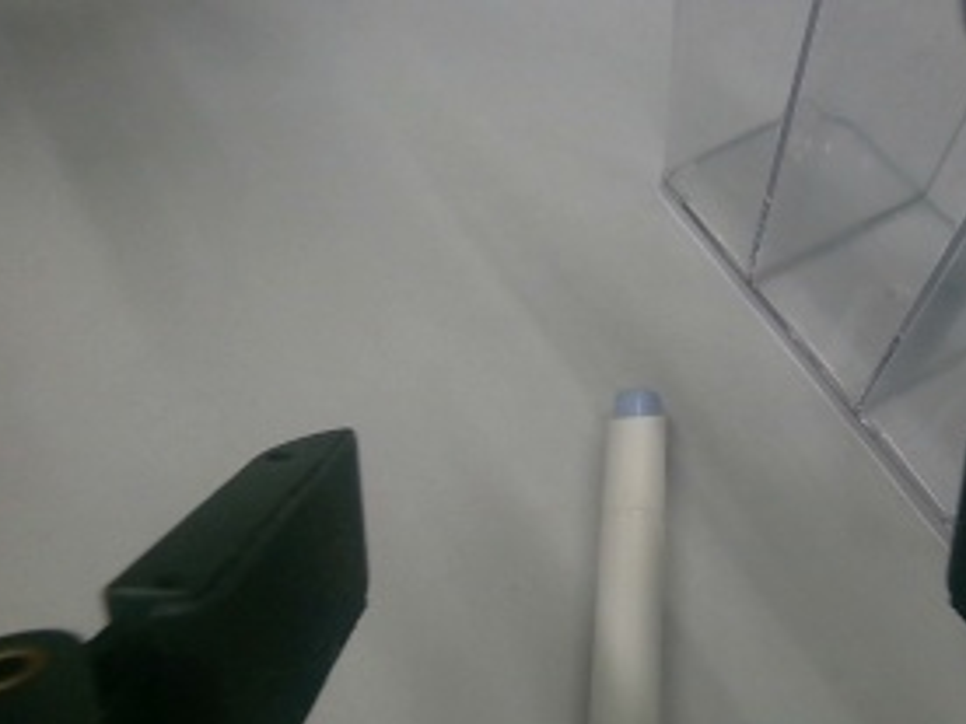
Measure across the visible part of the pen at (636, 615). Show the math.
True size ≈ 1.2 cm
Edge pixels: (597, 614), (659, 617)
Size in pixels = √((659 - 597)² + (617 - 614)²) = 62 px
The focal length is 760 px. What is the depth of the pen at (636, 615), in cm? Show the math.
Distance from the camera = focal length · true size / size in pixels = 760 · 1.2 / 62 = 14.7 cm
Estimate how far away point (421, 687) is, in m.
0.15
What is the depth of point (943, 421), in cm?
14.4
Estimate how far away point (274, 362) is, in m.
0.18
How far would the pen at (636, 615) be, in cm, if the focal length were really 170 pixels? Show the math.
Distance from the camera = focal length · true size / size in pixels = 170 · 1.2 / 62 = 3.3 cm
